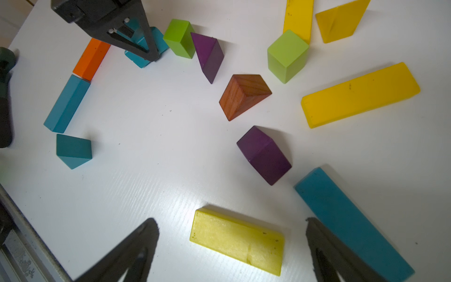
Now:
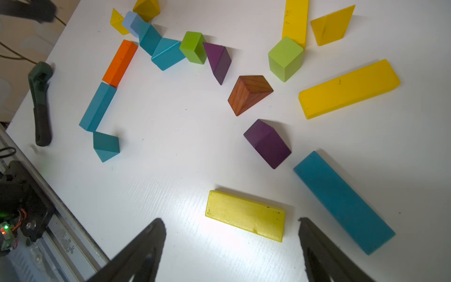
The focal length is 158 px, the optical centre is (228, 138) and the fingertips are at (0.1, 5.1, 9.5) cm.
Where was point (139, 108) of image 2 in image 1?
[115, 107]
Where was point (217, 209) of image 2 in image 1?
[204, 233]
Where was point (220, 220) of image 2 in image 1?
[208, 246]
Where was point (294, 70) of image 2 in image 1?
[296, 70]
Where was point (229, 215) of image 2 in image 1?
[218, 241]
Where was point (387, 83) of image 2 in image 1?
[405, 91]
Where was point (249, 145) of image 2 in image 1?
[242, 156]
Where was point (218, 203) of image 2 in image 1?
[205, 225]
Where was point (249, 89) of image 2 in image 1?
[244, 90]
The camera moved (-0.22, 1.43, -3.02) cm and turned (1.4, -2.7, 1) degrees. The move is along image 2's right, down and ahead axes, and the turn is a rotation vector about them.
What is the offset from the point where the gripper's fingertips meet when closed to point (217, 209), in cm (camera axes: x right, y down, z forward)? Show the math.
Match in image 1: (204, 233)
Lens distortion: small
Corrected for the turn = (204, 233) rotated by (-1.4, 2.7, -1) degrees = (213, 238)
Shift in y = 238 - 209 = 29 px
Pixels from centre = 238 - 138 = 100 px
Depth = (focal length * move down - pixels from centre * move ahead) / shift = (158 * 1.43 - 100 * (-3.02)) / 29 = (225.94 - (-302)) / 29 = 527.94 / 29 = 18.2 cm
Right of the camera ≈ -1.3 cm
Down from the camera ≈ 7.7 cm
From the fingertips = (right, down, depth) - fingertips = (-1.3, 7.7, 18.2) - (0.1, 5.1, 9.5) = (-1.4, 2.6, 8.7) cm
If I closed now, would that point be between the fingertips? no
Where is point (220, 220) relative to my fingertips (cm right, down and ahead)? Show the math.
Match in image 1: (208, 246)
Lens distortion: small
Corrected for the turn = (208, 246) rotated by (-1.4, 2.7, -1) degrees = (217, 252)
Shift in y = 252 - 220 = 32 px
Pixels from centre = 252 - 138 = 114 px
Depth = (focal length * move down - pixels from centre * move ahead) / shift = (158 * 1.43 - 114 * (-3.02)) / 32 = (225.94 - (-344.28)) / 32 = 570.22 / 32 = 17.8 cm
Right of the camera ≈ -0.9 cm
Down from the camera ≈ 8.6 cm
From the fingertips = (right, down, depth) - fingertips = (-0.9, 8.6, 17.8) - (0.1, 5.1, 9.5) = (-1.0, 3.5, 8.3) cm
If I closed now, would that point be between the fingertips? no
